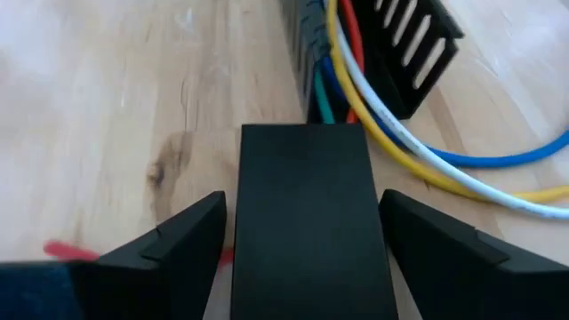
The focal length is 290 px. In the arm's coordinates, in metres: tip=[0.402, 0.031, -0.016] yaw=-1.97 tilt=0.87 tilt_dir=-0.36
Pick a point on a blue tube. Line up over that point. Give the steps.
Blue tube: pixel (491, 163)
Where the gripper would land: (311, 208)
Offset right in the picture ≈ 0.077 m
Offset up in the picture ≈ 0.019 m
Picture right, in the arm's axes = (cos(yaw), sin(yaw)) = (cos(-1.97), sin(-1.97)) = (-0.389, -0.921)
Picture up, in the arm's axes = (-sin(yaw), cos(yaw)) = (0.921, -0.389)
Move = offset right × picture right + offset up × picture up = 0.077 × (-0.389, -0.921) + 0.019 × (0.921, -0.389) = (-0.012, -0.078) m
Goal = tip + move = (0.402, 0.031) + (-0.012, -0.078) = (0.390, -0.047) m
Distance to move = √((-0.012)² + (-0.078)²) = 0.079 m
Lined up to begin with (within 0.02 m)? 0.079 ≥ 0.02, so no
